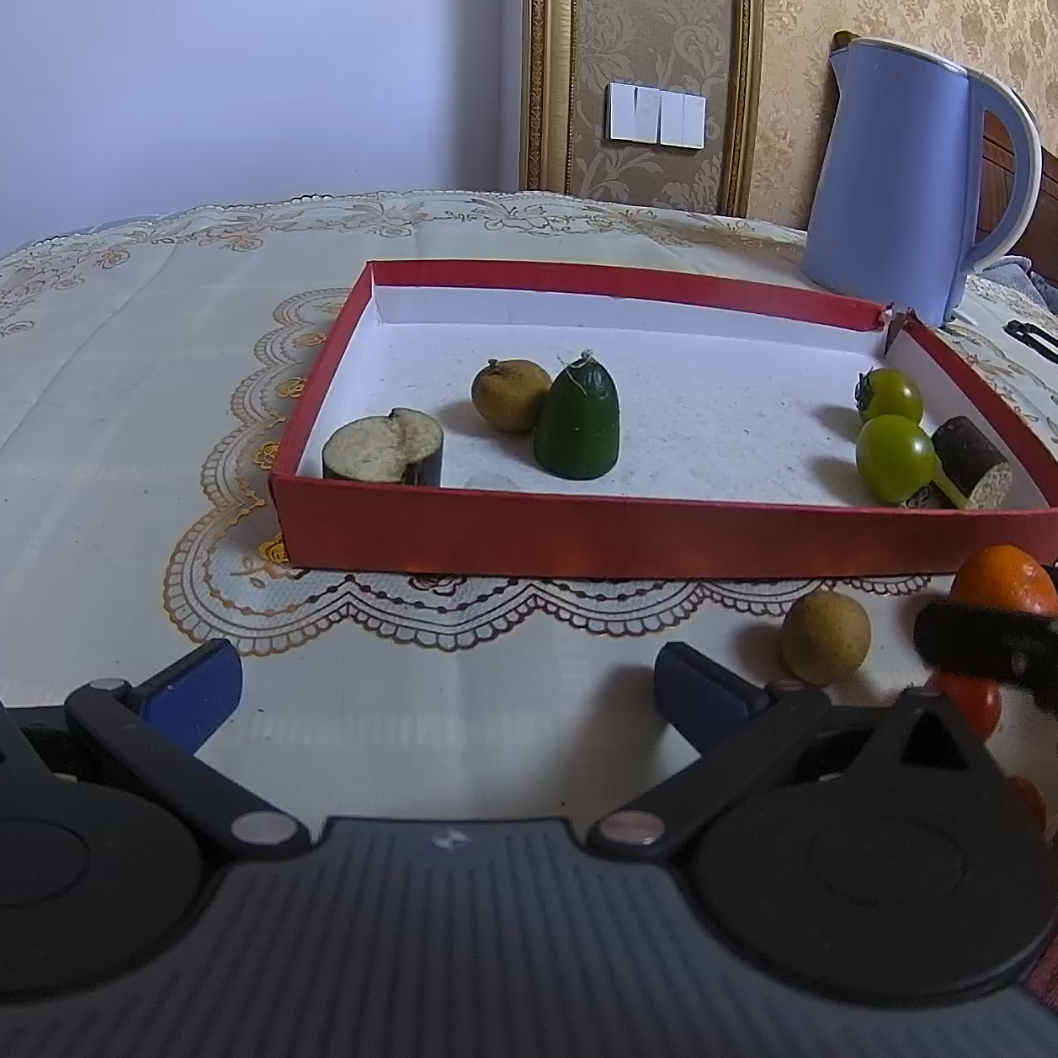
Query: To widen the gap between the cut dark slice seen at [398, 448] and the blue kettle seen at [898, 186] by nudging only the blue kettle seen at [898, 186], which side of the blue kettle seen at [898, 186] do you touch, left or right, in the camera's view? Answer in JSON.
Result: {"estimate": "left"}
Query: If the wrist turned the camera away from the tray seen at [735, 478], would it be turning right or left? Answer in JSON.
Result: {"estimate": "left"}
Query: Looking at this photo, which side of the green fruit seen at [576, 440] holds the cut dark slice seen at [398, 448], left or right? Answer in JSON.
Result: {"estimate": "left"}
Query: In a mirrored, selfie-style preview of this shot, which way from the blue kettle seen at [898, 186] is the green fruit seen at [576, 440]: right or left? Answer in JSON.
Result: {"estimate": "right"}
Query: Which way should the tray seen at [735, 478] be pushed to move it toward the nearest side edge of the photo, left or right? Answer in JSON.
Result: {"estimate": "right"}
